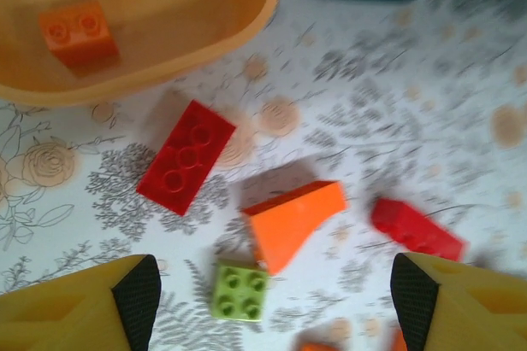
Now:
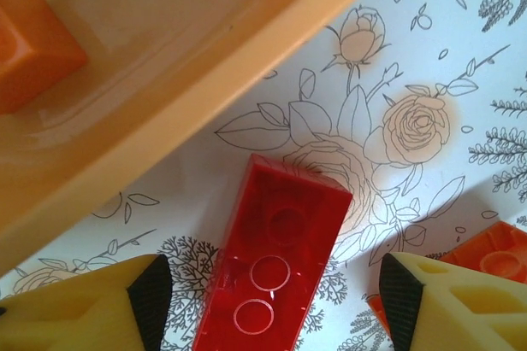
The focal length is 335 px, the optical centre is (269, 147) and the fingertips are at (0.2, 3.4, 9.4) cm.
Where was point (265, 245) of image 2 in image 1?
[188, 142]
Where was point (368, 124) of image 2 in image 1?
[253, 109]
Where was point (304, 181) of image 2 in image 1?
[215, 114]
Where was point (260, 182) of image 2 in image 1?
[193, 109]
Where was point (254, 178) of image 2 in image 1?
[191, 107]
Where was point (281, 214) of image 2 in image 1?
[200, 129]
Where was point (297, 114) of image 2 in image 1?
[218, 94]
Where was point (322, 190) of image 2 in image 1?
[222, 120]
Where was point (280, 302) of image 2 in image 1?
[187, 178]
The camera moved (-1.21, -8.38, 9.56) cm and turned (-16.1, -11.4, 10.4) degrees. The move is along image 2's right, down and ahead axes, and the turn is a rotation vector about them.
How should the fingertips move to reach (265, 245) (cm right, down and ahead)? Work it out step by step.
Match in image 1: (188, 142)
Lens distortion: small
Without the rotation = (188, 142) rotated by (16.1, 11.4, -10.4) degrees = (246, 56)
Parallax in y = 56 - 245 = -189 px
Pixels from centre = 56 - 147 = -91 px
Depth = (focal length · move down - pixels from centre · move ahead) / parallax = (335 · (-8.38) - (-91) · 9.56) / (-189) = (-2807.3 - (-869.96)) / (-189) = -1937.34 / (-189) = 10.3 cm
Right of the camera = (x - centre x) · depth / focal length = (265 - 269) · 10.3 / 335 = -0.1 cm
Down from the camera = (y - centre y) · depth / focal length = (245 - 147) · 10.3 / 335 = 3.0 cm
From the fingertips = (right, down, depth) - fingertips = (-0.1, 3.0, 10.3) - (0.2, 3.4, 9.4) = (-0.3, -0.4, 0.9) cm
Between the fingers? maybe
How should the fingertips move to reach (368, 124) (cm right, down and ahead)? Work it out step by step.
Match in image 1: (253, 109)
Lens distortion: small
Without the rotation = (253, 109) rotated by (16.1, 11.4, -10.4) degrees = (305, 5)
Parallax in y = 5 - 124 = -119 px
Pixels from centre = 5 - 147 = -142 px
Depth = (focal length · move down - pixels from centre · move ahead) / parallax = (335 · (-8.38) - (-142) · 9.56) / (-119) = (-2807.3 - (-1357.52)) / (-119) = -1449.78 / (-119) = 12.2 cm
Right of the camera = (x - centre x) · depth / focal length = (368 - 269) · 12.2 / 335 = 3.6 cm
Down from the camera = (y - centre y) · depth / focal length = (124 - 147) · 12.2 / 335 = -0.8 cm
From the fingertips = (right, down, depth) - fingertips = (3.6, -0.8, 12.2) - (0.2, 3.4, 9.4) = (3.4, -4.2, 2.8) cm
Between the fingers? no
